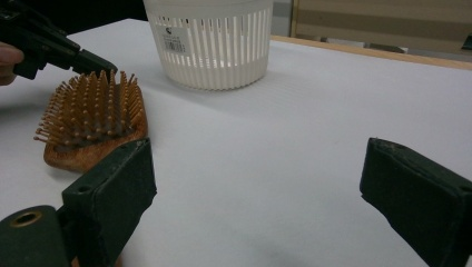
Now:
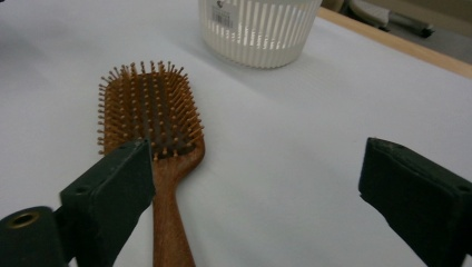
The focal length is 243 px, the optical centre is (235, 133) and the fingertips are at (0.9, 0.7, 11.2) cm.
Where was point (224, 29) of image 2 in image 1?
[178, 55]
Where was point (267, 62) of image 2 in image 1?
[230, 82]
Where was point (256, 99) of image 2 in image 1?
[220, 118]
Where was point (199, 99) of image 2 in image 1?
[160, 126]
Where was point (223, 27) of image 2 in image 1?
[177, 53]
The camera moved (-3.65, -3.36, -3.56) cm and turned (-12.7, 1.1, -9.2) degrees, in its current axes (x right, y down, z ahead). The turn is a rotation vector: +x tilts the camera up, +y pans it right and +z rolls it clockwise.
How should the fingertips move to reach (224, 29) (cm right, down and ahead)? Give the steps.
Same point in image 1: (178, 55)
Lens distortion: small
Corrected for the turn = (178, 55) rotated by (12.7, -1.1, 9.2) degrees = (186, -20)
Parallax in y = -20 - 29 = -49 px
Pixels from centre = -20 - 133 = -153 px
Depth = (focal length * move down - pixels from centre * move ahead) / parallax = (243 * (-3.36) - (-153) * (-3.56)) / (-49) = (-816.48 - 544.68) / (-49) = -1361.16 / (-49) = 27.8 cm
Right of the camera = (x - centre x) * depth / focal length = (224 - 235) * 27.8 / 243 = -1.3 cm
Down from the camera = (y - centre y) * depth / focal length = (29 - 133) * 27.8 / 243 = -11.9 cm
From the fingertips = (right, down, depth) - fingertips = (-1.3, -11.9, 27.8) - (0.9, 0.7, 11.2) = (-2.2, -12.6, 16.6) cm
Between the fingers? no
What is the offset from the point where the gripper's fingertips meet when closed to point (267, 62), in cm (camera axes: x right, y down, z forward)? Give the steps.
Same point in image 1: (230, 82)
Lens distortion: small
Corrected for the turn = (230, 82) rotated by (12.7, -1.1, 9.2) degrees = (238, 22)
Parallax in y = 22 - 62 = -40 px
Pixels from centre = 22 - 133 = -111 px
Depth = (focal length * move down - pixels from centre * move ahead) / parallax = (243 * (-3.36) - (-111) * (-3.56)) / (-40) = (-816.48 - 395.16) / (-40) = -1211.64 / (-40) = 30.3 cm
Right of the camera = (x - centre x) * depth / focal length = (267 - 235) * 30.3 / 243 = 4.0 cm
Down from the camera = (y - centre y) * depth / focal length = (62 - 133) * 30.3 / 243 = -8.9 cm
From the fingertips = (right, down, depth) - fingertips = (4.0, -8.9, 30.3) - (0.9, 0.7, 11.2) = (3.1, -9.6, 19.1) cm
Between the fingers? no
